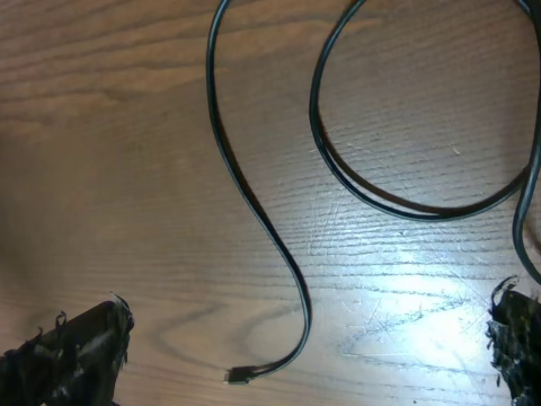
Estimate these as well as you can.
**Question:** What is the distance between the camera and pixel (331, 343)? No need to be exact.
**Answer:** 11 inches

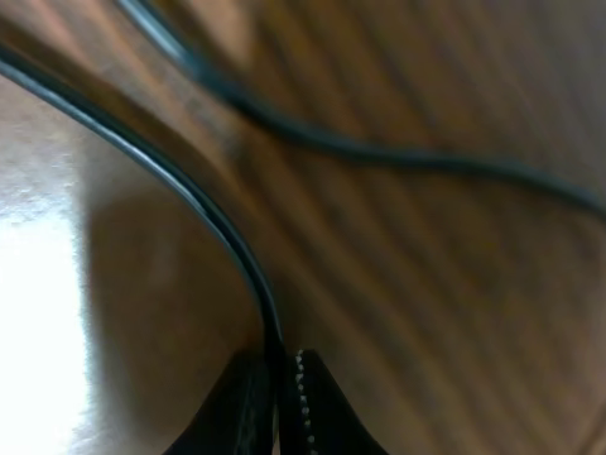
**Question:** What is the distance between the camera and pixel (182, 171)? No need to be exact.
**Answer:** 3 inches

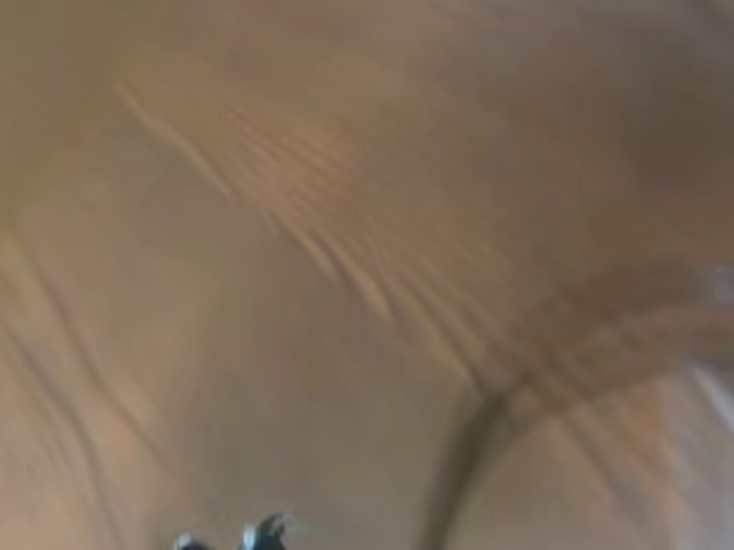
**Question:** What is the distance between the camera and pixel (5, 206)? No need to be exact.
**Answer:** 32 inches

